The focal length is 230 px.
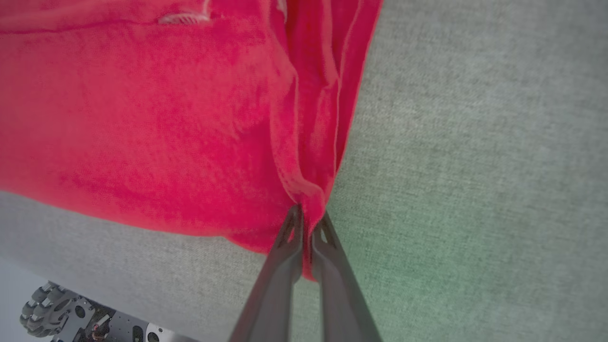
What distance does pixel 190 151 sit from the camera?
104 millimetres

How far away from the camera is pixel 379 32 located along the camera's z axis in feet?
0.278

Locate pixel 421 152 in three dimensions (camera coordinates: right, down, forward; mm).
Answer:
(44, -7, 88)

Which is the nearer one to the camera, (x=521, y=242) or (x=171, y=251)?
(x=521, y=242)

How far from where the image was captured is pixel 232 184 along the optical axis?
0.103m

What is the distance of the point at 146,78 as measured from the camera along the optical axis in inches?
3.93

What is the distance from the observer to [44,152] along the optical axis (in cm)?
11.9

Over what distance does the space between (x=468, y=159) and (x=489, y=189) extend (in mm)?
14

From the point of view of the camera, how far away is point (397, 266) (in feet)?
0.315

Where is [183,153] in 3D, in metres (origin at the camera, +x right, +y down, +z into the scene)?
(-0.054, -0.008, 0.105)

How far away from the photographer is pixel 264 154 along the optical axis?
9.8 cm

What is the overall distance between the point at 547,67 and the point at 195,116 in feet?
0.440

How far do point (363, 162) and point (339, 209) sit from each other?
0.021 m

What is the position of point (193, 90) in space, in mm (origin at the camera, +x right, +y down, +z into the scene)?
(-46, -34, 97)

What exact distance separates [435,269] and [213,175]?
101 mm

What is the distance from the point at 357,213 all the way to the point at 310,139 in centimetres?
3.6

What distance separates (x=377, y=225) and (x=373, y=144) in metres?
0.033

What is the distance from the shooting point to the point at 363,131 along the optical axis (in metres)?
0.090

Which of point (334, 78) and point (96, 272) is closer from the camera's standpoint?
point (334, 78)

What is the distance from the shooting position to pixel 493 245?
0.088 meters
